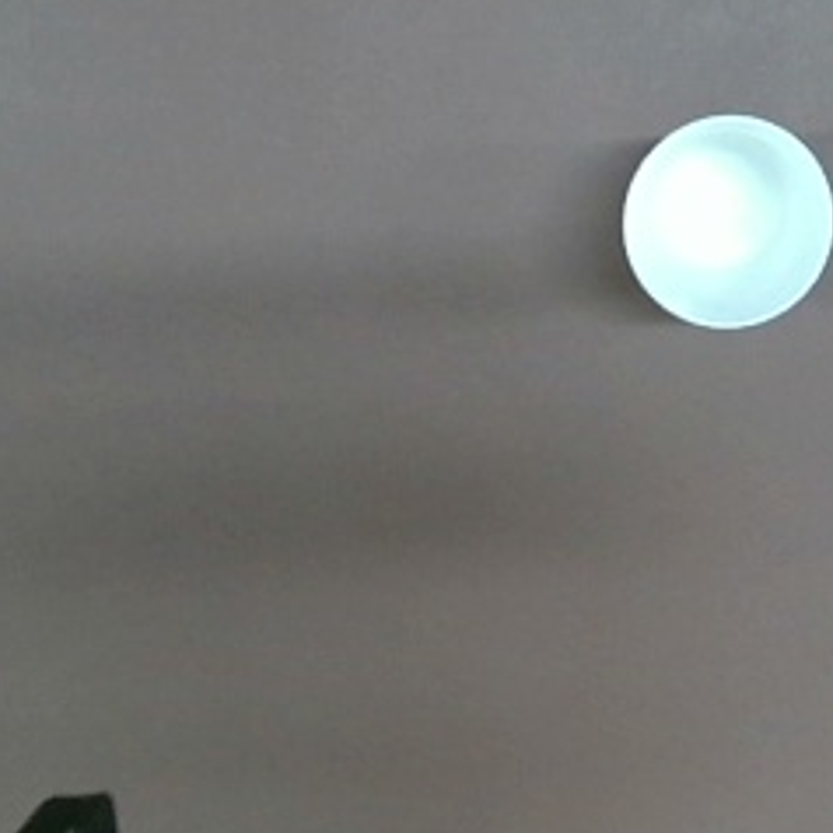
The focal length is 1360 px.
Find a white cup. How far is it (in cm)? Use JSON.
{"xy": [726, 215], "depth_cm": 56.0}
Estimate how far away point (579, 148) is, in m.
0.569
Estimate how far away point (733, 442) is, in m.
0.586
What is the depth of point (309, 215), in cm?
57.6
